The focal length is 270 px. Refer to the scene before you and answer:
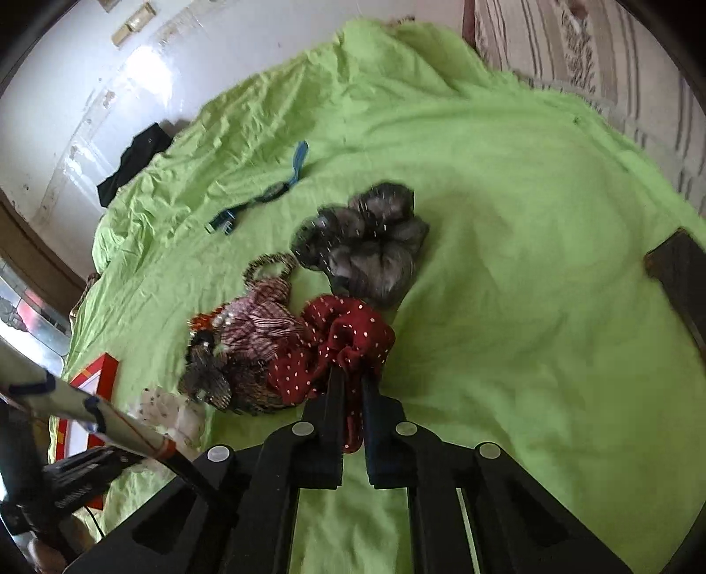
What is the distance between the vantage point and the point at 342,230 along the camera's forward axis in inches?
6.68

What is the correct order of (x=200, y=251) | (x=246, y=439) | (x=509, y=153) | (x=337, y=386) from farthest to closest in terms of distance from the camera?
(x=200, y=251), (x=509, y=153), (x=246, y=439), (x=337, y=386)

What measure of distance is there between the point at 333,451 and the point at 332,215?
143 mm

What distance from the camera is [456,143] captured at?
0.244 m

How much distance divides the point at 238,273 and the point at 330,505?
0.847ft

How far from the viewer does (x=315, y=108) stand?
38.4 cm

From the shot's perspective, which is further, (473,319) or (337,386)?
(473,319)

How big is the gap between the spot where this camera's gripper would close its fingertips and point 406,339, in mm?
50

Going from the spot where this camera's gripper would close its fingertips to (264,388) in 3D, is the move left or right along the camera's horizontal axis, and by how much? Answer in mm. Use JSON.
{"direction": "left", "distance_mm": 57}

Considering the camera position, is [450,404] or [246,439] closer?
[450,404]

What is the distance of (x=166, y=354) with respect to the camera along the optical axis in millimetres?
266

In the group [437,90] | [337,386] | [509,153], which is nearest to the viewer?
[337,386]

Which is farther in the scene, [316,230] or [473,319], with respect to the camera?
[316,230]

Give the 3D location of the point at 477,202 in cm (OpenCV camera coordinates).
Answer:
(10.8, -8.6, 19.8)

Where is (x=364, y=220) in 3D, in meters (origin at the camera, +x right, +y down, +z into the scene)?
(0.010, -0.055, 0.172)

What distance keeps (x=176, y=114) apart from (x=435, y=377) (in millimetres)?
953

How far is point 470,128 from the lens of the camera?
24.0 cm

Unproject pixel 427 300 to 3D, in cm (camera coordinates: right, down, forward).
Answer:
(5.0, -0.2, 16.6)

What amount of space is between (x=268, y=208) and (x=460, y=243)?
0.287 m

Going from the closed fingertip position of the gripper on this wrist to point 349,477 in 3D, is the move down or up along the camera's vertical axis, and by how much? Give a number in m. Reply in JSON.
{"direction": "down", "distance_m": 0.060}

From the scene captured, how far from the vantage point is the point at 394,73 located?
29.0 cm

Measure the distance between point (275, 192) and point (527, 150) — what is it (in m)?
0.346

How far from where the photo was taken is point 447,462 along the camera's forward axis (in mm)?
60

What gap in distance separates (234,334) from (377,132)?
0.302 metres

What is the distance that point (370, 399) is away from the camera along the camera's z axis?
3.68 inches

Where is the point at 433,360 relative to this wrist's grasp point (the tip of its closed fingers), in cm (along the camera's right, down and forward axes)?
(4.8, -0.4, 2.0)

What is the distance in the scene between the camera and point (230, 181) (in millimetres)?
437
